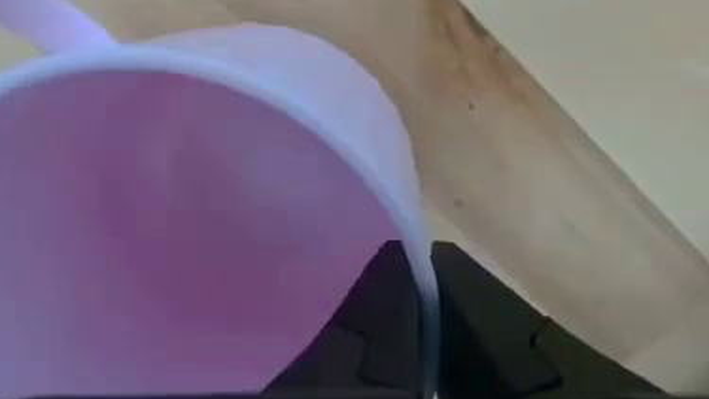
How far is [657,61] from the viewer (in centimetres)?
15.6

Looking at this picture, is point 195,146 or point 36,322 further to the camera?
point 195,146

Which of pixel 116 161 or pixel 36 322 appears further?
pixel 116 161

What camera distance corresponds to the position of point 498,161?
0.17 m

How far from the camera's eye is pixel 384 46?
0.16m

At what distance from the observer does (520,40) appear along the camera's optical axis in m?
0.16

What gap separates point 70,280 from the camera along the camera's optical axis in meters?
0.12

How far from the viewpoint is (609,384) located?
0.06 metres

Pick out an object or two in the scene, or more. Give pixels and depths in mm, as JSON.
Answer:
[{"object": "small lilac mug", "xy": [131, 233], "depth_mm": 143}]

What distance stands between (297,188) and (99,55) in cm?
7.9

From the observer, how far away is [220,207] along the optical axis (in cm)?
15.5

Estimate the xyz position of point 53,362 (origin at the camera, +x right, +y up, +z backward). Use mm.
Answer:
(-54, -29, -113)

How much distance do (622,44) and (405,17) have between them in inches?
2.26

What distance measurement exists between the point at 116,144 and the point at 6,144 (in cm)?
3.4

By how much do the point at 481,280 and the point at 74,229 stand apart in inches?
3.37

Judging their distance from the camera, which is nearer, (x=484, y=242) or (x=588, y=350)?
(x=588, y=350)

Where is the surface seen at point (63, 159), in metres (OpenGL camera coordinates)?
(-0.057, 0.008, -0.121)

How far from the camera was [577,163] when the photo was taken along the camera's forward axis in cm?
16.6
